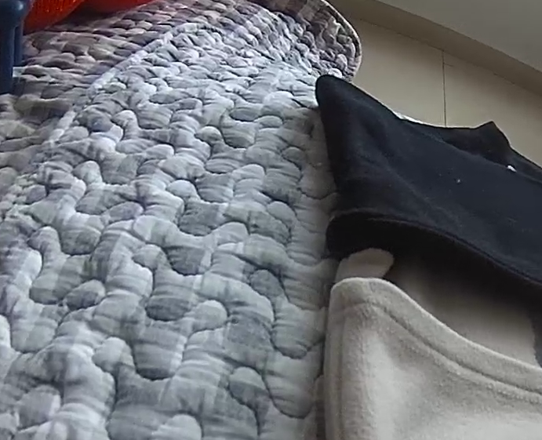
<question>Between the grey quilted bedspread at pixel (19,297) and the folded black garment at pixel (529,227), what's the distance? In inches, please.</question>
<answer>about 10.1in</answer>
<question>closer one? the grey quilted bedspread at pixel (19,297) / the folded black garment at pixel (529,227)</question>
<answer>the grey quilted bedspread</answer>
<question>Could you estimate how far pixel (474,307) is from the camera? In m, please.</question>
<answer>about 0.243m</answer>
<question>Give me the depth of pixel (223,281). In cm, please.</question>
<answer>about 21.9cm</answer>
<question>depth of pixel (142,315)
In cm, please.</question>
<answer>about 19.9cm</answer>
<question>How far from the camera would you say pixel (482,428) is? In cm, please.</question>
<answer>about 18.2cm</answer>
